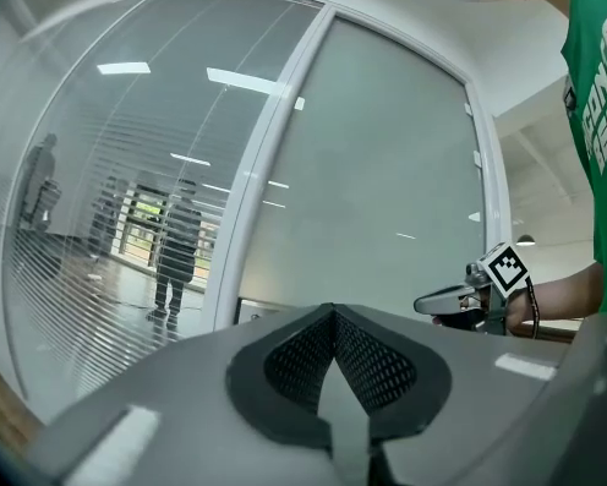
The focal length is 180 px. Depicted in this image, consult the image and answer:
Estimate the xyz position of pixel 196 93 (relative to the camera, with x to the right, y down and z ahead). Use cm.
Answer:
(-34.2, -42.6, 41.9)

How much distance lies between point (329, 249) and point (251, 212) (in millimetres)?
217

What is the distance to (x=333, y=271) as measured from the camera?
1.585 ft

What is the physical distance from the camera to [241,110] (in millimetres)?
438

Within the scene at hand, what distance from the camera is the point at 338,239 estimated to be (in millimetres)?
486

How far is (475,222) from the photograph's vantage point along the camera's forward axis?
53.7cm

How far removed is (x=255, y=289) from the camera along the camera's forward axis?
18.28 inches

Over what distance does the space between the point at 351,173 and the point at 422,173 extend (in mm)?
271

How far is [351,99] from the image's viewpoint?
493mm

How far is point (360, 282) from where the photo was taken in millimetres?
490

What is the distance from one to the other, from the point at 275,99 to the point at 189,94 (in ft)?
0.904

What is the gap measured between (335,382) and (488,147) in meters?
1.134

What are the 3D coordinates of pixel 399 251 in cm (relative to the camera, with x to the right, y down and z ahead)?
(28.1, 3.2, 50.2)

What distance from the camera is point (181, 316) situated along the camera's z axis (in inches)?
16.45

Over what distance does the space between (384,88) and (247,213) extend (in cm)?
67.5

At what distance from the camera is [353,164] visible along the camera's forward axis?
491 millimetres

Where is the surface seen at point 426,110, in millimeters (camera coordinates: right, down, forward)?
(491, -534, 528)

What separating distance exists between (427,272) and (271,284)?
18.60 inches
